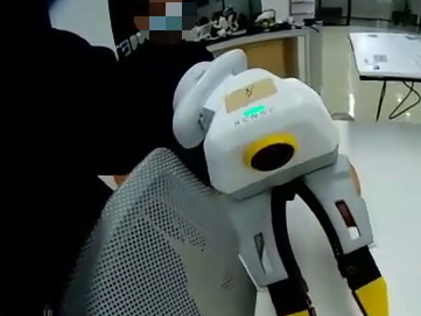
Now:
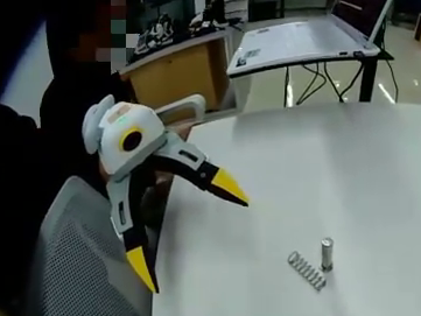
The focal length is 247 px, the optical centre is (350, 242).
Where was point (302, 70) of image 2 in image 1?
[372, 81]
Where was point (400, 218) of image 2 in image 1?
out of view
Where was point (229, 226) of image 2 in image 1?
hidden
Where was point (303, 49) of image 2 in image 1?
out of view
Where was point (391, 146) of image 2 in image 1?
out of view
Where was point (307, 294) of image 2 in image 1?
out of view
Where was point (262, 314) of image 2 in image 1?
out of view
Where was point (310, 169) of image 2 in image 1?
out of view
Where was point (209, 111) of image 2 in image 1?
hidden
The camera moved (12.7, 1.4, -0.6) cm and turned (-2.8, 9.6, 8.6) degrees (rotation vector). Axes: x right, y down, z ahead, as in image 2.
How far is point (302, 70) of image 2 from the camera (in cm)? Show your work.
In image 1: (372, 81)
Lens distortion: too large to triangulate
Estimated depth ≈ 234.3 cm
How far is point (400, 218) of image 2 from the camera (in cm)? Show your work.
In image 1: out of view, so can't triangulate
Estimated depth ≈ 33.5 cm
